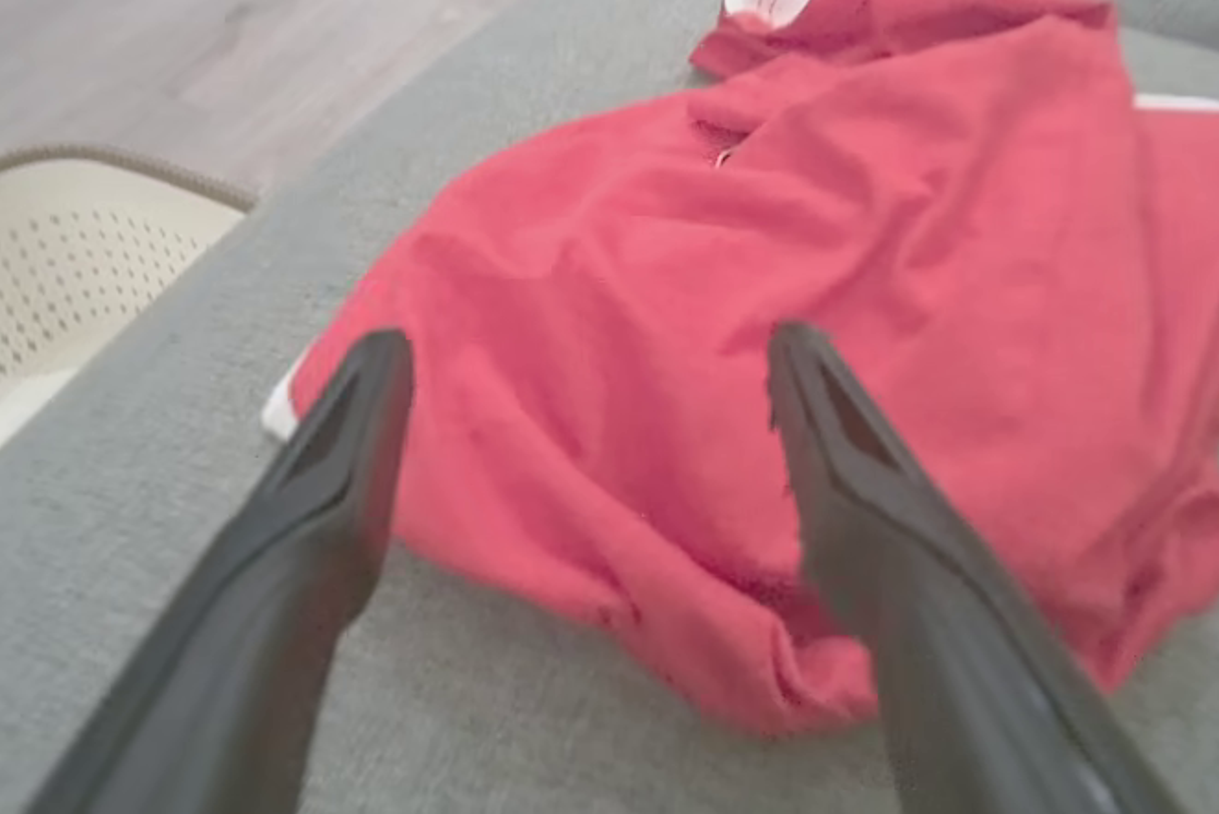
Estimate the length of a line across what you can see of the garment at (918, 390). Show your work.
Physical size ≈ 16.7 cm
Edge pixels: (554, 128), (1212, 601)
Size in pixels = √((1212 - 554)² + (601 - 128)²) = 810 px
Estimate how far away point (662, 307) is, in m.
0.17
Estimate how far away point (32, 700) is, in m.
0.16
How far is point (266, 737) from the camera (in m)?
0.07
